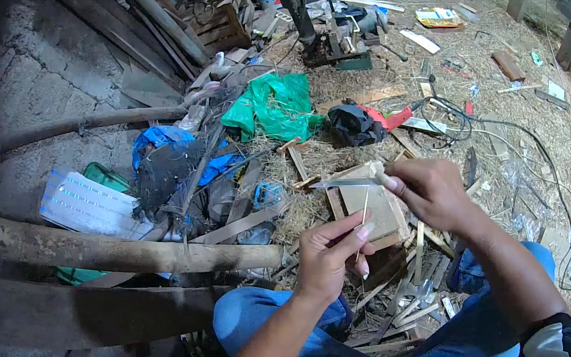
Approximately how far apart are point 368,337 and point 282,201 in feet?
1.912

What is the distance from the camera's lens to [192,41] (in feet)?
4.338

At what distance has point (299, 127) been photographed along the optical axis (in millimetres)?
892

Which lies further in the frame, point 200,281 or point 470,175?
point 200,281

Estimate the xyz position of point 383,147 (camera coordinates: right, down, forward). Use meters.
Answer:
(0.369, -0.124, 0.870)

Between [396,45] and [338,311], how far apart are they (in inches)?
48.36

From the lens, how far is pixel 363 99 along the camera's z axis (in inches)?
36.93

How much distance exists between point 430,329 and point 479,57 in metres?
1.310

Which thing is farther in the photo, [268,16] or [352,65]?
[268,16]

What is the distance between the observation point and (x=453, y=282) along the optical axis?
62.9 cm

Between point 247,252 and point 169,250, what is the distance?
27.7 cm

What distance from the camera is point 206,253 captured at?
0.631 meters

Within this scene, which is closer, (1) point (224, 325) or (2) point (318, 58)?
(1) point (224, 325)

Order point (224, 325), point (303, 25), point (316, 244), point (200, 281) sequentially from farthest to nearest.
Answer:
point (200, 281)
point (303, 25)
point (224, 325)
point (316, 244)

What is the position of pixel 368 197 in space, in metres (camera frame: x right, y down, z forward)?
(0.218, 0.048, 0.617)

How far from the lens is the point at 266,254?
31.50 inches

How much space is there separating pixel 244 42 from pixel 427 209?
147.4 centimetres

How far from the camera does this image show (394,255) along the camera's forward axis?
2.423ft

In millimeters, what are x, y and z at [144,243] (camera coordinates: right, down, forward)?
(-341, 143, 495)

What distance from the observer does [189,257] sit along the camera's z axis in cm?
58.5

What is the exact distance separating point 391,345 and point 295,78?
101.7cm

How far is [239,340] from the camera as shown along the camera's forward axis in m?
0.363

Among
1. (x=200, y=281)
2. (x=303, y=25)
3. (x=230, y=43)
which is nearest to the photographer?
(x=303, y=25)
